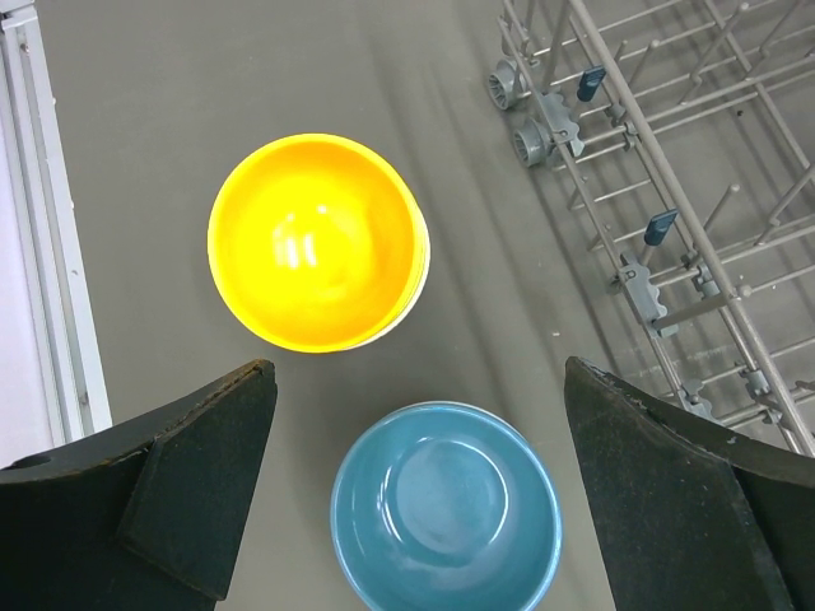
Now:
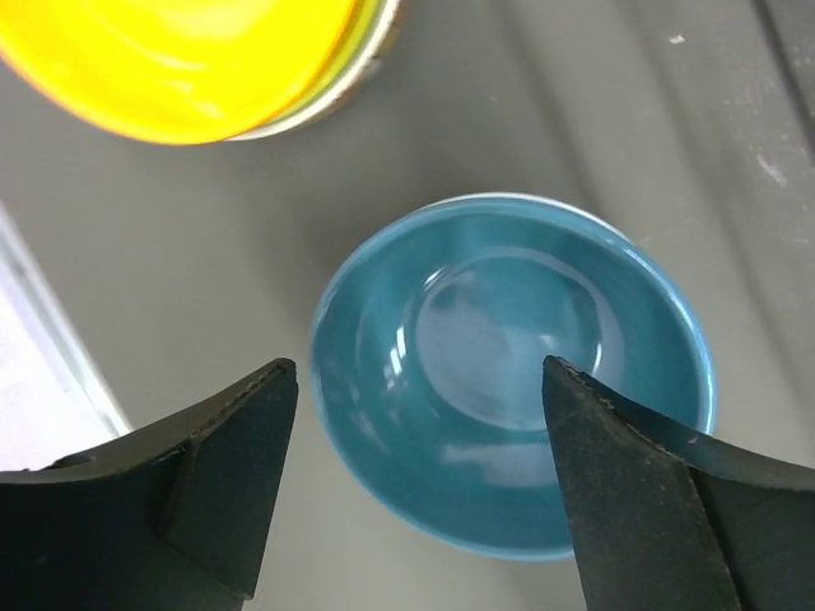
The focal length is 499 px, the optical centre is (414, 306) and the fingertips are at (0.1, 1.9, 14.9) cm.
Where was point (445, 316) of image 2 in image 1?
[416, 473]
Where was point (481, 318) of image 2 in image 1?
[437, 478]
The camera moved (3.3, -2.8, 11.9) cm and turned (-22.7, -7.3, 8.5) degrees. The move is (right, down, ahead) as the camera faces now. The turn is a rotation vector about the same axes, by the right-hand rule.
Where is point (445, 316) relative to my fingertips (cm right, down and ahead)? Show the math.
Match in image 1: (416, 473)
Lens distortion: small
Corrected for the turn = (416, 473) rotated by (22.7, 7.3, -8.5) degrees = (488, 264)
Shift in y = 264 - 316 = -52 px
Pixels from centre = 264 - 306 = -42 px
Depth = (focal length * move down - pixels from centre * move ahead) / shift = (499 * (-2.8) - (-42) * 11.9) / (-52) = (-1397.2 - (-499.8)) / (-52) = -897.4 / (-52) = 17.3 cm
Right of the camera = (x - centre x) * depth / focal length = (445 - 414) * 17.3 / 499 = 1.1 cm
Down from the camera = (y - centre y) * depth / focal length = (316 - 306) * 17.3 / 499 = 0.3 cm
From the fingertips = (right, down, depth) - fingertips = (1.1, 0.3, 17.3) - (0.1, 1.9, 14.9) = (1.0, -1.6, 2.4) cm
Between the fingers? no
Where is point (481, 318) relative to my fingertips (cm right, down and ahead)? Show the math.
Match in image 1: (437, 478)
Lens distortion: small
Corrected for the turn = (437, 478) rotated by (22.7, 7.3, -8.5) degrees = (509, 266)
Shift in y = 266 - 318 = -52 px
Pixels from centre = 266 - 306 = -40 px
Depth = (focal length * move down - pixels from centre * move ahead) / shift = (499 * (-2.8) - (-40) * 11.9) / (-52) = (-1397.2 - (-476)) / (-52) = -921.2 / (-52) = 17.7 cm
Right of the camera = (x - centre x) * depth / focal length = (481 - 414) * 17.7 / 499 = 2.4 cm
Down from the camera = (y - centre y) * depth / focal length = (318 - 306) * 17.7 / 499 = 0.4 cm
From the fingertips = (right, down, depth) - fingertips = (2.4, 0.4, 17.7) - (0.1, 1.9, 14.9) = (2.3, -1.5, 2.8) cm
Between the fingers? no
